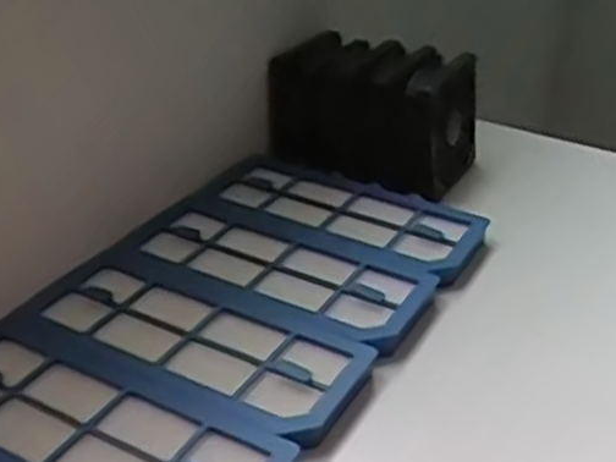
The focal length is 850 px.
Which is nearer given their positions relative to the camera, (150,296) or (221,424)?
(221,424)

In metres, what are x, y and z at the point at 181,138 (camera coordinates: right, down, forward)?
(-0.104, -0.076, 0.703)

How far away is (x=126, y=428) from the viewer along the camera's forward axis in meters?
0.447

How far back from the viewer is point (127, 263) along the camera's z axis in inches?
22.68

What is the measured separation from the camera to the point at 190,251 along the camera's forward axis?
59.2 centimetres

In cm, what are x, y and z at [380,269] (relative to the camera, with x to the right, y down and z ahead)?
(4.9, 2.6, 57.2)

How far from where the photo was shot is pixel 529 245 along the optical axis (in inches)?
36.75

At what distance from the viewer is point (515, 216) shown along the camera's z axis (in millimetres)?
900

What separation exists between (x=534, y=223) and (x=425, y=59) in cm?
26.3

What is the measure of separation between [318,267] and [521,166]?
1.162 ft

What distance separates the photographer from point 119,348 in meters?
0.503

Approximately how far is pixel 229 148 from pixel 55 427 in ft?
1.069

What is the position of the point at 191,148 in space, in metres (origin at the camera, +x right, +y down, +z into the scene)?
(-0.097, -0.068, 0.708)

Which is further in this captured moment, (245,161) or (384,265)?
(245,161)

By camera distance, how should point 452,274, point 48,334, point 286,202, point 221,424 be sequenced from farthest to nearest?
point 286,202, point 452,274, point 48,334, point 221,424

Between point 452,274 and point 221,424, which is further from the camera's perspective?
point 452,274

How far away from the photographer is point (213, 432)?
44.2cm

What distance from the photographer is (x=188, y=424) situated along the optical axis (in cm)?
44.7

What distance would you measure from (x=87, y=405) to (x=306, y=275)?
0.173 metres

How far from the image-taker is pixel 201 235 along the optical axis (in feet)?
2.000

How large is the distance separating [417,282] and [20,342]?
0.821 ft

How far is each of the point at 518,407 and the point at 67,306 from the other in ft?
2.334

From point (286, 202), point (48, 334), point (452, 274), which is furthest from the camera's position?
point (286, 202)
